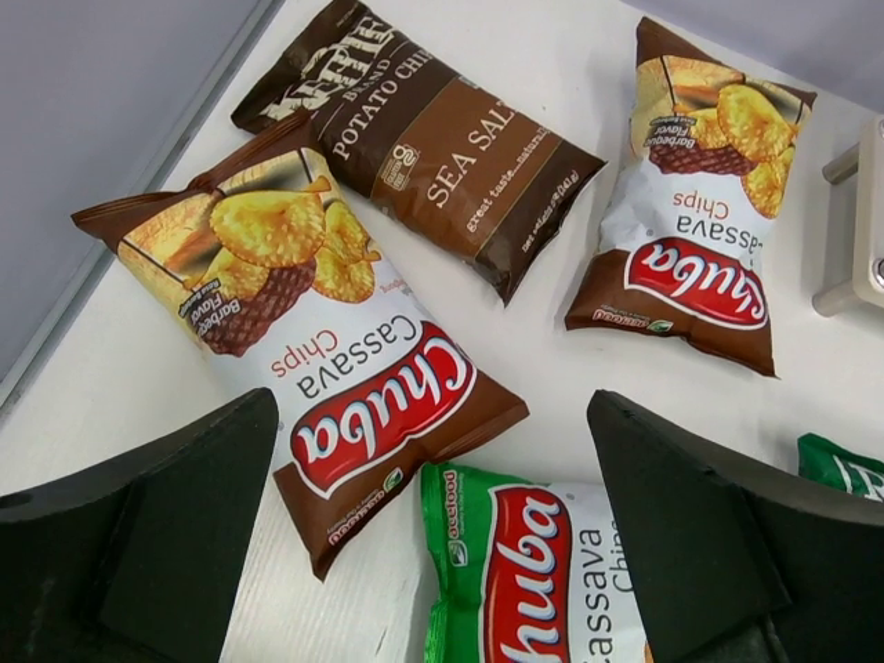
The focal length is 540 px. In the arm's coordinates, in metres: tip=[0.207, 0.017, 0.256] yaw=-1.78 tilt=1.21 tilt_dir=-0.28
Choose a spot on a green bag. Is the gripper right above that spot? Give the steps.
Green bag: at (826, 463)
Spot straight below the gripper: (384, 473)
Error right in the picture ≈ 0.327 m
Error up in the picture ≈ 0.014 m
Picture right, in the arm's axes = (cos(yaw), sin(yaw)) = (cos(-1.78), sin(-1.78)) = (-0.208, -0.978)
Picture up, in the arm's axes = (-sin(yaw), cos(yaw)) = (0.978, -0.208)
Move = error right × picture right + error up × picture up = 0.327 × (-0.208, -0.978) + 0.014 × (0.978, -0.208) = (-0.054, -0.323) m
New position = tip + move = (0.207, 0.017) + (-0.054, -0.323) = (0.153, -0.306) m
Length of the move = √((-0.054)² + (-0.323)²) = 0.327 m
Lined up (within 0.02 m)? 0.327 ≥ 0.02, so no
